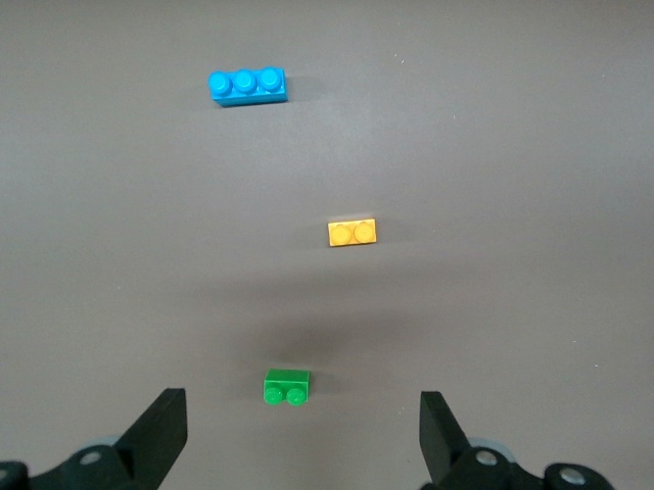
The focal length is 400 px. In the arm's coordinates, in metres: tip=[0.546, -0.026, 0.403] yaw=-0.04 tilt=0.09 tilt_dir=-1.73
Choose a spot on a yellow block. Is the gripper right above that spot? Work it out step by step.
Yellow block: at (360, 232)
Spot straight below the gripper: (325, 243)
Error right in the picture ≈ 0.047 m
Error up in the picture ≈ 0.021 m
Picture right, in the arm's axes = (cos(yaw), sin(yaw)) = (cos(-0.04), sin(-0.04)) = (0.999, -0.040)
Picture up, in the arm's axes = (-sin(yaw), cos(yaw)) = (0.040, 0.999)
Move = error right × picture right + error up × picture up = 0.047 × (0.999, -0.040) + 0.021 × (0.040, 0.999) = (0.048, 0.019) m
Target = tip + move = (0.546, -0.026) + (0.048, 0.019) = (0.594, -0.007) m
Distance to move = √(0.048² + 0.019²) = 0.052 m
Lined up (within 0.02 m)? 0.052 ≥ 0.02, so no
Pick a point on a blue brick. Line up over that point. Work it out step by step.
Blue brick: at (243, 87)
Spot straight below the gripper: (325, 243)
Error right in the picture ≈ -0.095 m
Error up in the picture ≈ 0.205 m
Picture right, in the arm's axes = (cos(yaw), sin(yaw)) = (cos(-0.04), sin(-0.04)) = (0.999, -0.040)
Picture up, in the arm's axes = (-sin(yaw), cos(yaw)) = (0.040, 0.999)
Move = error right × picture right + error up × picture up = -0.095 × (0.999, -0.040) + 0.205 × (0.040, 0.999) = (-0.087, 0.209) m
Target = tip + move = (0.546, -0.026) + (-0.087, 0.209) = (0.459, 0.183) m
Distance to move = √((-0.087)² + 0.209²) = 0.226 m
Lined up to begin with (within 0.02 m)? 0.226 ≥ 0.02, so no
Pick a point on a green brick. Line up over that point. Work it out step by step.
Green brick: at (287, 385)
Spot straight below the gripper: (325, 243)
Error right in the picture ≈ -0.058 m
Error up in the picture ≈ -0.195 m
Picture right, in the arm's axes = (cos(yaw), sin(yaw)) = (cos(-0.04), sin(-0.04)) = (0.999, -0.040)
Picture up, in the arm's axes = (-sin(yaw), cos(yaw)) = (0.040, 0.999)
Move = error right × picture right + error up × picture up = -0.058 × (0.999, -0.040) + (-0.195) × (0.040, 0.999) = (-0.066, -0.192) m
Target = tip + move = (0.546, -0.026) + (-0.066, -0.192) = (0.480, -0.218) m
Distance to move = √((-0.066)² + (-0.192)²) = 0.203 m
Lined up to begin with (within 0.02 m)? 0.203 ≥ 0.02, so no
